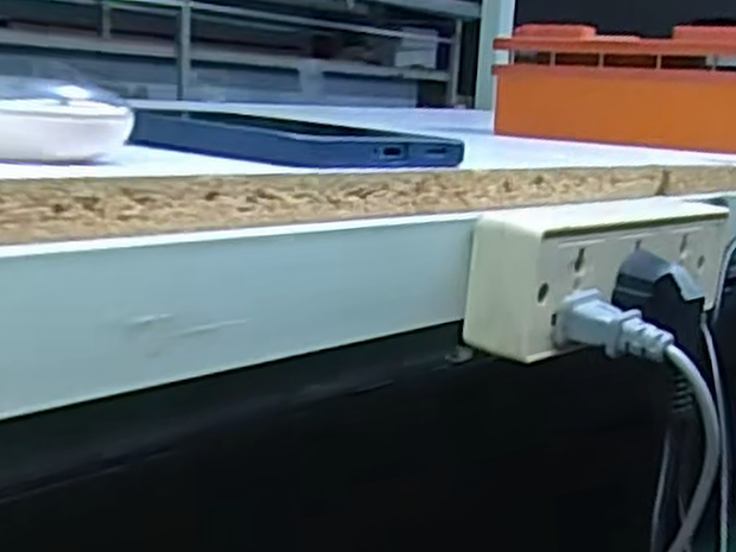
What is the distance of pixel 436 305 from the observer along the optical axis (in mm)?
342

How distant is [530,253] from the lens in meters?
0.328

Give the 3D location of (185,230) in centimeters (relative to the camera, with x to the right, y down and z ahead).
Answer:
(-4.9, -1.2, 26.3)

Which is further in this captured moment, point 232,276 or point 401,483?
point 401,483

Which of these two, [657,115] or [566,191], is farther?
[657,115]

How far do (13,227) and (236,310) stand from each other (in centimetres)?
6.6

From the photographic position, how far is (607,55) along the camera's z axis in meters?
0.770

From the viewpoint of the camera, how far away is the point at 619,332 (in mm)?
333

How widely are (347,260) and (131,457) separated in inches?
39.26

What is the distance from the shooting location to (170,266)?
0.260 m

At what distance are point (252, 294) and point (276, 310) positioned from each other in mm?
10

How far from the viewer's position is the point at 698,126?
72.1 cm

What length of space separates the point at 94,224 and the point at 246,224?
1.85 inches

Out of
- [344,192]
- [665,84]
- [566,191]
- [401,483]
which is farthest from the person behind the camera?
[401,483]

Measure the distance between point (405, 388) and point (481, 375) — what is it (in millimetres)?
150

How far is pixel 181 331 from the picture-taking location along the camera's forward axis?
260 mm

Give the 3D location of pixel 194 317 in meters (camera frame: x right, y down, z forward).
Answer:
(-0.047, 0.011, 0.263)

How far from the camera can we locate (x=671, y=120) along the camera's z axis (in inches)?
29.12

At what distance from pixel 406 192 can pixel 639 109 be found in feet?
1.609

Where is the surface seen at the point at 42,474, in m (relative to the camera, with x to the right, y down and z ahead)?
(-0.386, 0.237, 1.162)

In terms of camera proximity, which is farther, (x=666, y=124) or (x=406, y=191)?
(x=666, y=124)

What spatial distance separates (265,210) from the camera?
283 mm

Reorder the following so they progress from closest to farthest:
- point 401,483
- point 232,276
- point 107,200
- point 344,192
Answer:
1. point 107,200
2. point 232,276
3. point 344,192
4. point 401,483
